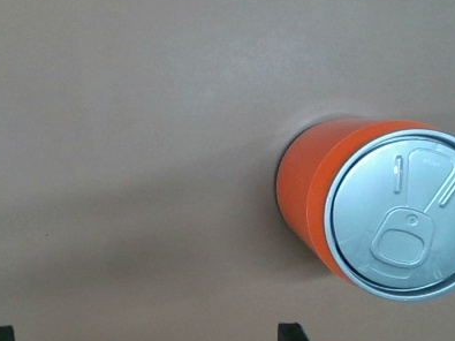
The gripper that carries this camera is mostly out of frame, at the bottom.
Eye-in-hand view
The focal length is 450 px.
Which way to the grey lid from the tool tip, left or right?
Right.
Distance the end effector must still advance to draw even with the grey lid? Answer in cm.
25.2 centimetres.
